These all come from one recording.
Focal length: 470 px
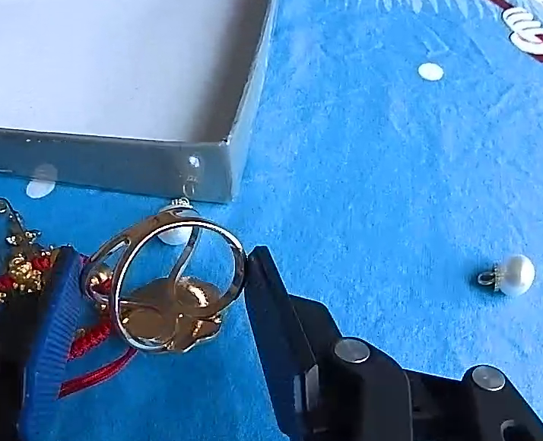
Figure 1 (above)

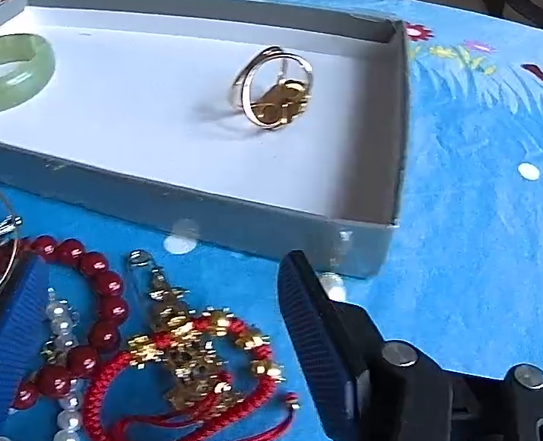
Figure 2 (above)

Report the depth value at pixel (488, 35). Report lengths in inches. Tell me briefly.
13.1 in from the camera.

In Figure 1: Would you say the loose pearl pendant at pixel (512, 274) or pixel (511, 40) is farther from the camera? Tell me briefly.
Looks like pixel (511, 40).

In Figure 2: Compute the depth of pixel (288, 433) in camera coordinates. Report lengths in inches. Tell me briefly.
5.5 in or so.

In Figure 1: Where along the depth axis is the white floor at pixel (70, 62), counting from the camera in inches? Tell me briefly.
Depth: 8.4 in.

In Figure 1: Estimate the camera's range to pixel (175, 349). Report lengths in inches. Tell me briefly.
I'd say 4.9 in.

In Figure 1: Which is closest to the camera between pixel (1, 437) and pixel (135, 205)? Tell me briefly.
Pixel (1, 437), I think.

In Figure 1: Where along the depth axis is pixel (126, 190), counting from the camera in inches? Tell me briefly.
Its depth is about 6.6 in.

